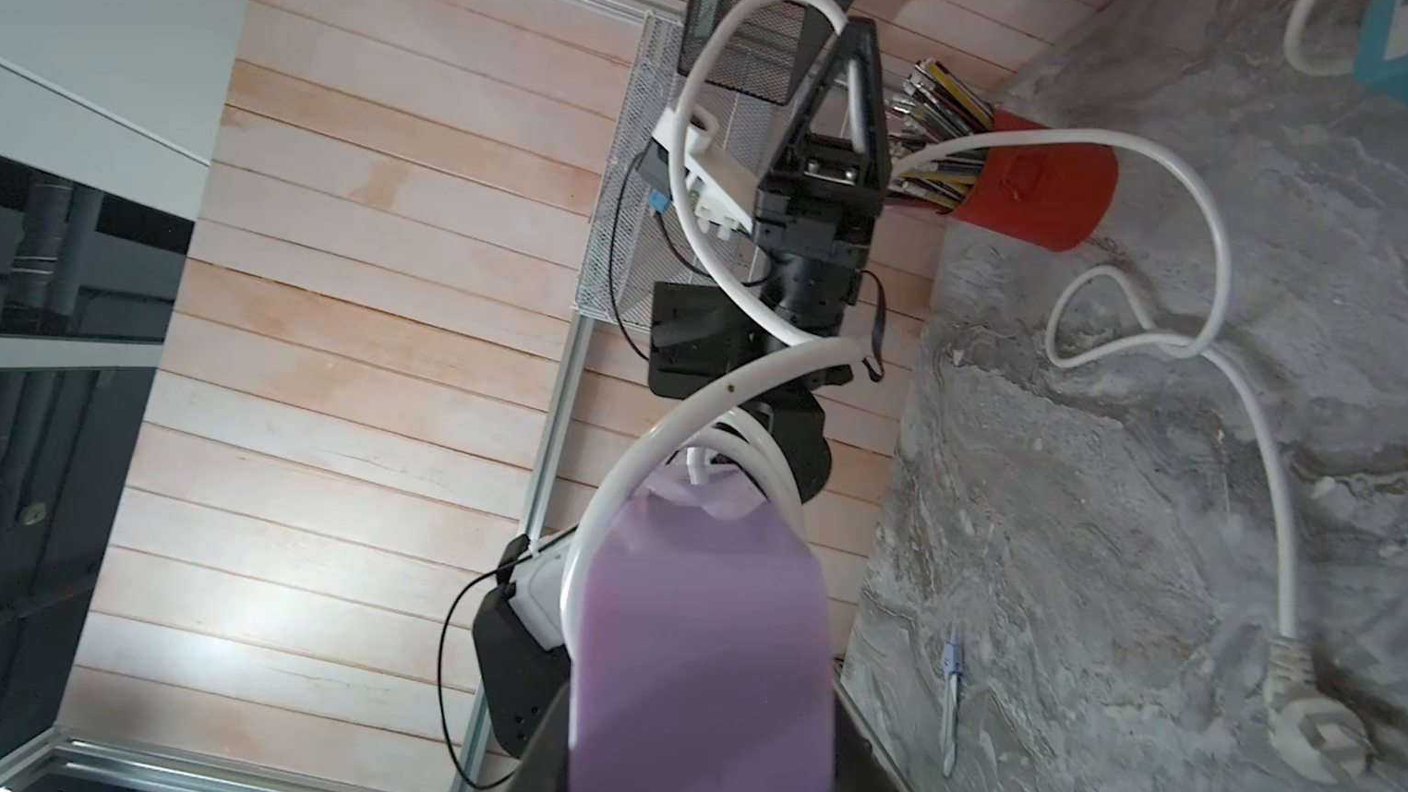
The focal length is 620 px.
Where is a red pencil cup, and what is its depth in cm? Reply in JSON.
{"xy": [1042, 197], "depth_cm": 51.5}
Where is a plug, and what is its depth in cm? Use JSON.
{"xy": [1319, 738], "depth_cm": 29.2}
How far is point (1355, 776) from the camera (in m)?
0.28
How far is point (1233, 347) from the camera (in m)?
0.38
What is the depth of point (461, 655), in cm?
80.3
